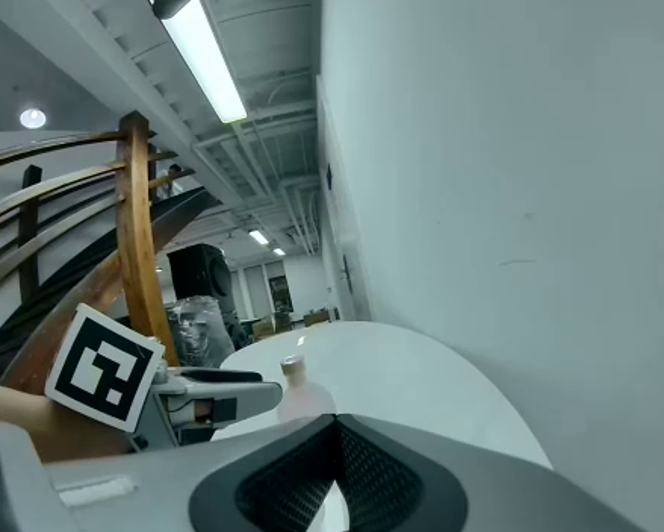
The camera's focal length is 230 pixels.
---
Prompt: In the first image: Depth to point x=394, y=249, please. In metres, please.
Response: 0.676

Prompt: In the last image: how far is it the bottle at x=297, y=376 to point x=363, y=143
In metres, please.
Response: 0.749

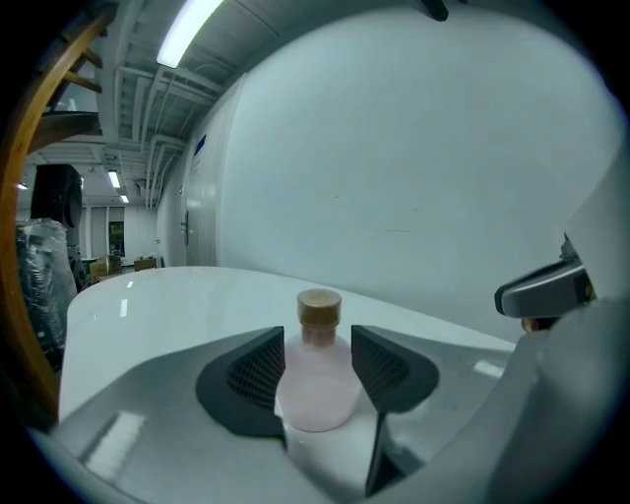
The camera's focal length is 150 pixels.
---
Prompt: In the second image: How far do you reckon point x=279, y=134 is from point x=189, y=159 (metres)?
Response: 1.446

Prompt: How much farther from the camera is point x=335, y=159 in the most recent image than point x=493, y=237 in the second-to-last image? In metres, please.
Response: 0.105

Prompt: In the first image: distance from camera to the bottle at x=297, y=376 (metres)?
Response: 0.253

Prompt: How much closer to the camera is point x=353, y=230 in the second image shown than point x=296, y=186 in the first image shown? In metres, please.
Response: 2.392

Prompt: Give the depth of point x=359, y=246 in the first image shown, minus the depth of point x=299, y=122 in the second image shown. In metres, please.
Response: 0.699

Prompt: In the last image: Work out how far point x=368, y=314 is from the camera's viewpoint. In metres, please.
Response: 0.269

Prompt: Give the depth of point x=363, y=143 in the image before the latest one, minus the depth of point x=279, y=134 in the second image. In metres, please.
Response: 0.275

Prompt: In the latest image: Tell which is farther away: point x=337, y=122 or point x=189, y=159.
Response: point x=189, y=159

